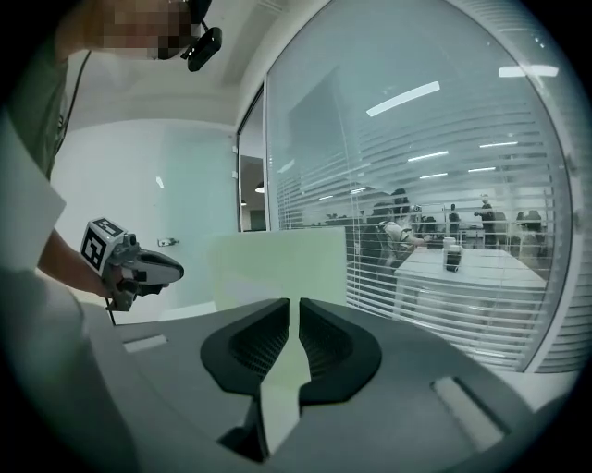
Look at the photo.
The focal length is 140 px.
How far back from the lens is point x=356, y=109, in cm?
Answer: I'd estimate 33.7 centimetres.
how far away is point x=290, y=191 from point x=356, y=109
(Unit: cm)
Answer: They're about 43.5 centimetres apart.
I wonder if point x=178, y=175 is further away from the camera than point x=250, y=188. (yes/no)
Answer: No.
